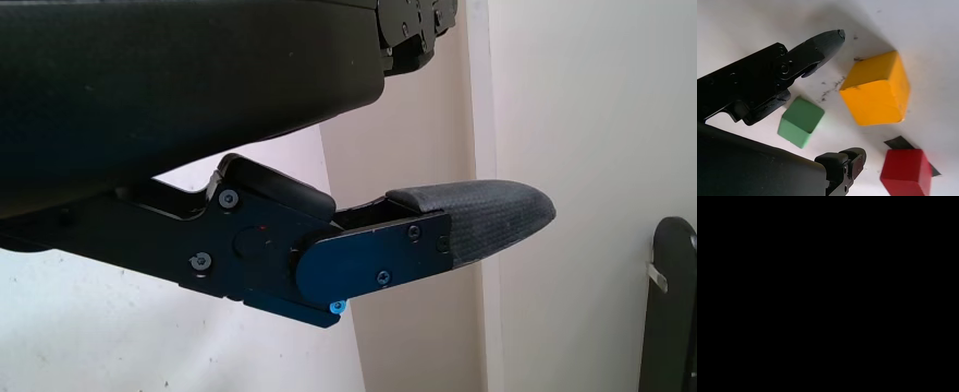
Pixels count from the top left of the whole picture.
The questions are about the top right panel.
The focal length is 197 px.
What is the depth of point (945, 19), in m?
0.151
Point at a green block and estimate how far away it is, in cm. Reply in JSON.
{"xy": [801, 122], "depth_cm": 26.1}
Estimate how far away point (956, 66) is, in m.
0.169
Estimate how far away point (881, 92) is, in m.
0.162
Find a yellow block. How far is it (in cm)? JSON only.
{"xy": [876, 88], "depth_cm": 16.2}
